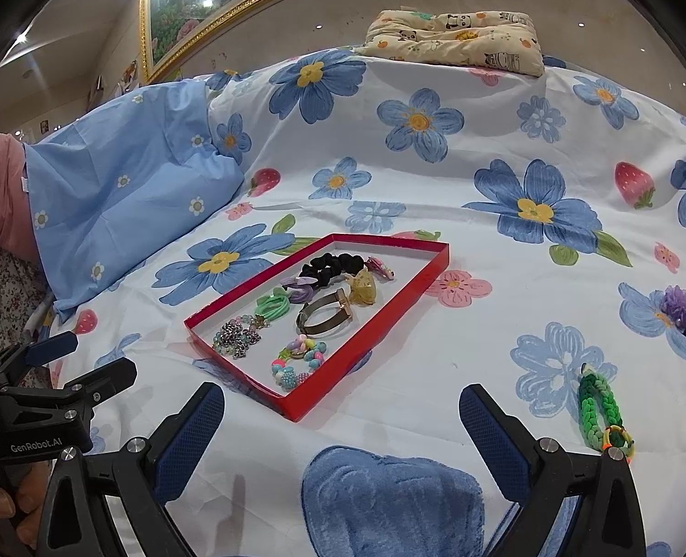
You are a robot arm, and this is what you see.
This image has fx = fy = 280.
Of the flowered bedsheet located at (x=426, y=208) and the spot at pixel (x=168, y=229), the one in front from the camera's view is the flowered bedsheet located at (x=426, y=208).
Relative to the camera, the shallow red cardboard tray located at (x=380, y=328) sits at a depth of 25.1 cm.
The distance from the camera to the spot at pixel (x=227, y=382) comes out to 22.8 cm.
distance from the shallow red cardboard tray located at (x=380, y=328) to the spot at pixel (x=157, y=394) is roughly 20.4 cm
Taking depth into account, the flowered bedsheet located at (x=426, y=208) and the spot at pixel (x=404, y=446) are 41.2 cm apart.
